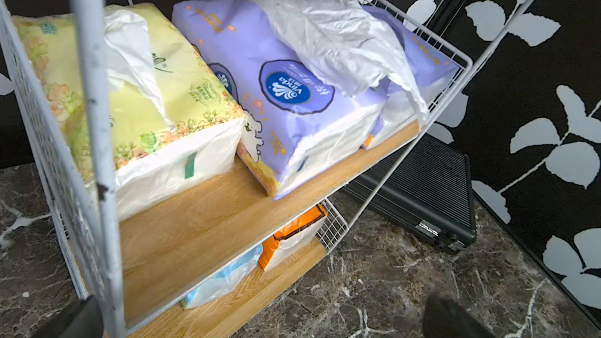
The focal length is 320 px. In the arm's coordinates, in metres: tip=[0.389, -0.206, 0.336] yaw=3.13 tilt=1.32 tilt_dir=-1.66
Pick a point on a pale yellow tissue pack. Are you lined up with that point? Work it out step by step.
Pale yellow tissue pack: at (167, 159)
Going straight down, the gripper lands: below the picture
Gap right in the picture ~ -0.044 m
Gap up in the picture ~ 0.074 m
Picture right, in the arm's axes = (cos(yaw), sin(yaw)) = (cos(3.13), sin(3.13)) = (-1.000, 0.012)
Picture up, in the arm's axes = (-sin(yaw), cos(yaw)) = (-0.012, -1.000)
Move = gap right * picture right + gap up * picture up = -0.044 * (-1.000, 0.012) + 0.074 * (-0.012, -1.000) = (0.043, -0.075) m
New position = tip + move = (0.389, -0.206) + (0.043, -0.075) = (0.432, -0.281) m
Length of the move = sqrt(0.043**2 + (-0.075)**2) = 0.086 m
Lined up (within 0.02 m)? 0.086 >= 0.02, so no
